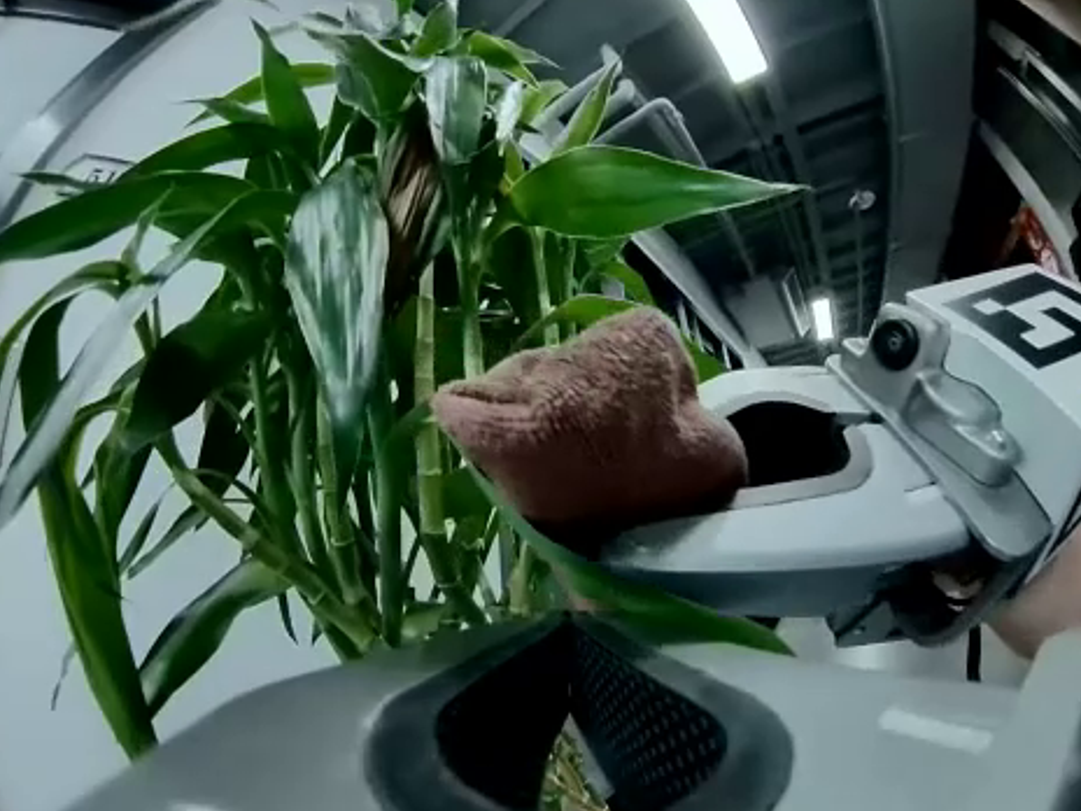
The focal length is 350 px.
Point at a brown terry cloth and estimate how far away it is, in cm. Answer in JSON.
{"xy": [597, 434], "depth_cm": 6.6}
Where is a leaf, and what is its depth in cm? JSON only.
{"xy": [585, 189], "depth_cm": 18.9}
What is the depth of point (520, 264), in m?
0.284
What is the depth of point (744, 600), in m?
0.079
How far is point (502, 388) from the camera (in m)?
0.068
